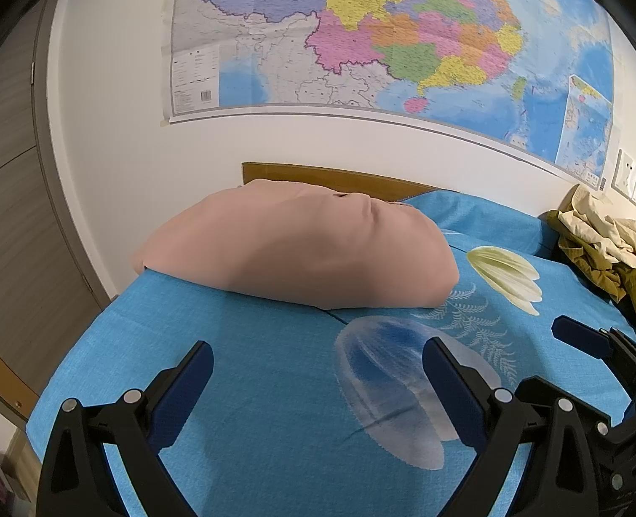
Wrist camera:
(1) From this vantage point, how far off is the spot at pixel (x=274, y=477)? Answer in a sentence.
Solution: From the lens, the spot at pixel (x=274, y=477) is about 4.5 in away.
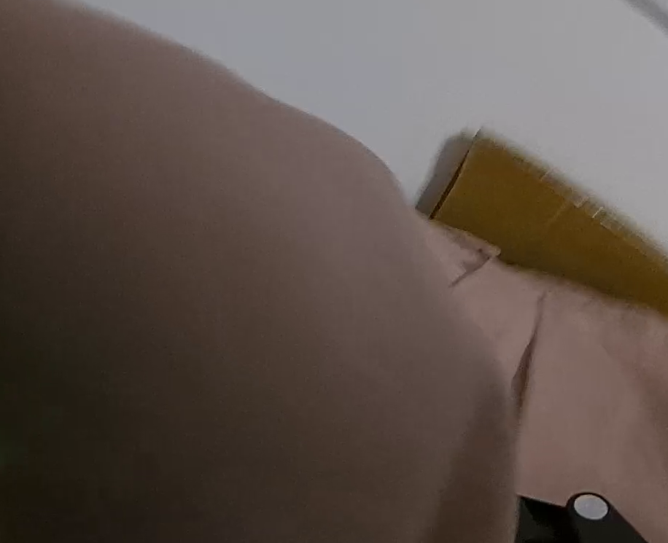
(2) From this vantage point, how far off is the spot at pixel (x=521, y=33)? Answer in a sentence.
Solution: From the lens, the spot at pixel (x=521, y=33) is about 6.9 in away.
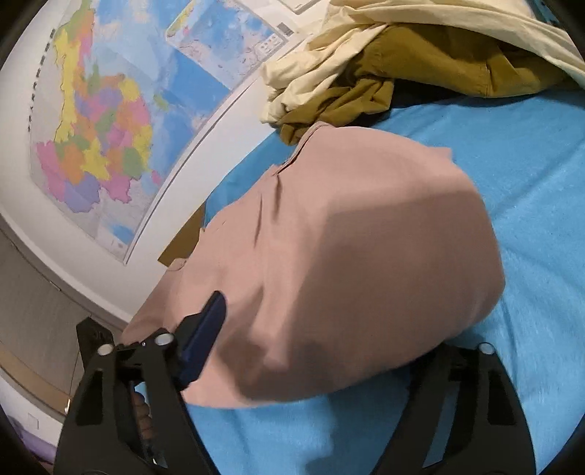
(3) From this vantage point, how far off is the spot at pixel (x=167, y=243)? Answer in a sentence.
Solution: From the lens, the spot at pixel (x=167, y=243) is about 24.1 in away.
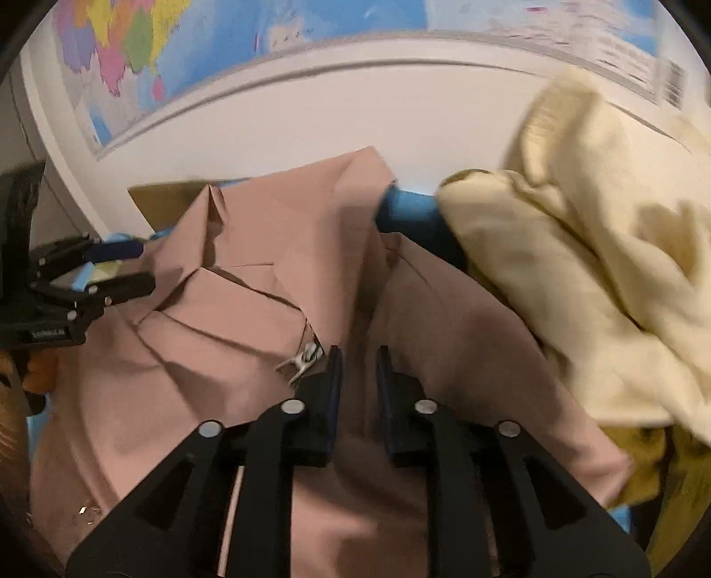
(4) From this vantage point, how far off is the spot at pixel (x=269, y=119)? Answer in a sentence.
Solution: From the lens, the spot at pixel (x=269, y=119) is about 6.4 in away.
